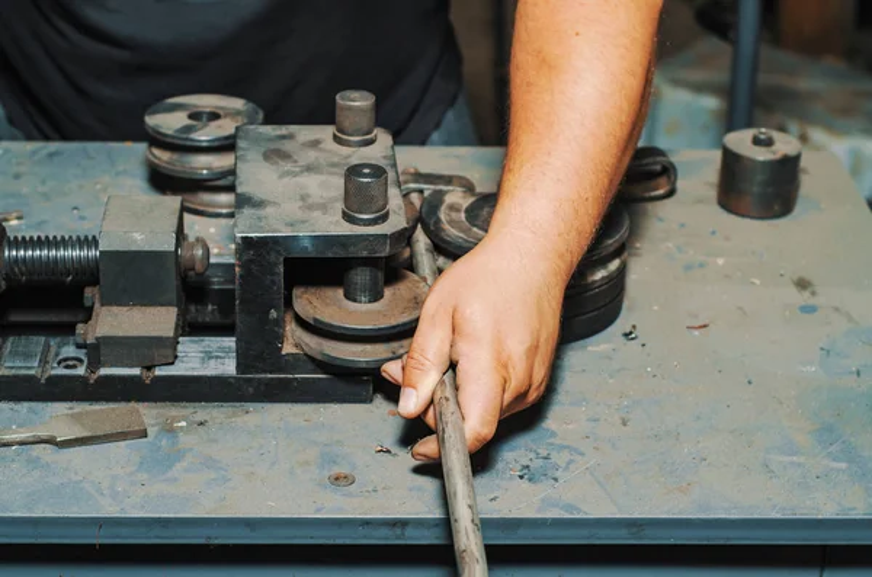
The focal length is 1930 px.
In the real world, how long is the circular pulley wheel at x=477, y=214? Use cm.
17.0 cm
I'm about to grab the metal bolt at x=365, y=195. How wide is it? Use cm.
3.1 cm
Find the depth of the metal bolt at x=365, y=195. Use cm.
140.9 cm
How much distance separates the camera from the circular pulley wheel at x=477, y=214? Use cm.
157.9 cm
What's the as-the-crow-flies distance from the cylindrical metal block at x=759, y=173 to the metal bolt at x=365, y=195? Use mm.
465 mm
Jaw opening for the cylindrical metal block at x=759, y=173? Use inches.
2.8 in
